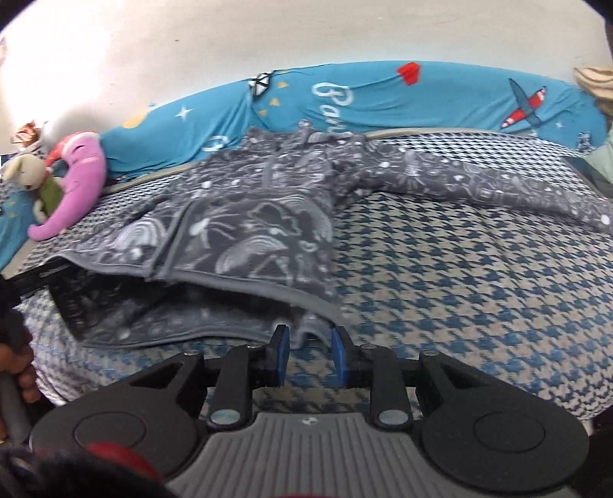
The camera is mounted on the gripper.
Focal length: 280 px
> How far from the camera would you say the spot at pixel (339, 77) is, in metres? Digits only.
0.511
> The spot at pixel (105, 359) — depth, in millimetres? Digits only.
238
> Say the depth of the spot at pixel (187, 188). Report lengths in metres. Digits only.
0.468
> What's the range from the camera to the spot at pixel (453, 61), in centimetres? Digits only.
50.3
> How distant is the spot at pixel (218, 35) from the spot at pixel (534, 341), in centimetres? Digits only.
83.8
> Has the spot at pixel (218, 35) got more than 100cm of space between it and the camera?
nope
